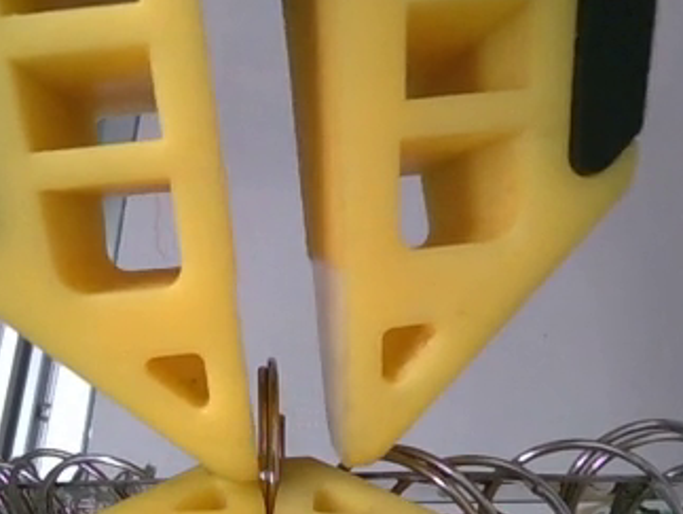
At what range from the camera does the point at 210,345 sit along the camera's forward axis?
7.1cm

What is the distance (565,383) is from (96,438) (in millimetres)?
255

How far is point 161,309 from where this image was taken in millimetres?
69

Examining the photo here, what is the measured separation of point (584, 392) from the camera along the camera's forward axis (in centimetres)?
47.3

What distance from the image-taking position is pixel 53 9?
69 millimetres

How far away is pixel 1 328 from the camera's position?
0.439 meters

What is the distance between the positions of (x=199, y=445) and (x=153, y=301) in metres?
0.015

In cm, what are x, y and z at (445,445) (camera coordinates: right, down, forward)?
(5.3, 9.8, 45.0)

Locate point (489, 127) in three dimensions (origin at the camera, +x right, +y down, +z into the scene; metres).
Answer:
(0.012, -0.011, 0.070)

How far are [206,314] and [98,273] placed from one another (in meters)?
0.011

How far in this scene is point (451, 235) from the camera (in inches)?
3.29

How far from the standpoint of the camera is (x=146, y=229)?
472mm

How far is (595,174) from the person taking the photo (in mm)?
73

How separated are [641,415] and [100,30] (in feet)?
1.516

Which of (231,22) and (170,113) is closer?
(170,113)

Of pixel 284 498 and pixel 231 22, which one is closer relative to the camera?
pixel 284 498

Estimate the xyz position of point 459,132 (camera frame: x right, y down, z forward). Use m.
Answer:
(0.010, -0.010, 0.069)

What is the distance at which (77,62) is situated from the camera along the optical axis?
63 millimetres

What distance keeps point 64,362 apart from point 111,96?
0.023m

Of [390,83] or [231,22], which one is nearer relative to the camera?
[390,83]

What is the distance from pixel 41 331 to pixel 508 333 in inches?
16.91
